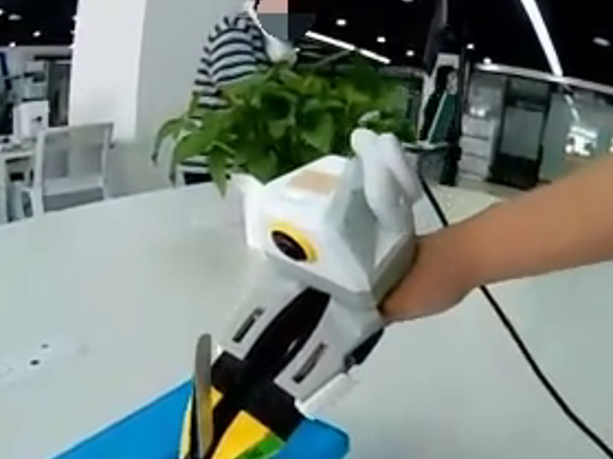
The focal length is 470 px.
Is the separation between the spot at pixel <596, 271> and the camera under 400 mm? no
how much deeper in the frame is the spot at pixel <126, 247> than the spot at pixel <396, 200>
Use mm. A rough figure will do. 537
Work out how far the spot at pixel <42, 187> is from the spot at pixel <126, 247>. Use mm. A rough figure will do. 1792
Find the depth of the spot at pixel <163, 247>. Use mm. A rough figure will do. 760
Any idea how far the spot at pixel <396, 200> is from the spot at pixel <34, 361> (mm)? A rough figure will do. 382
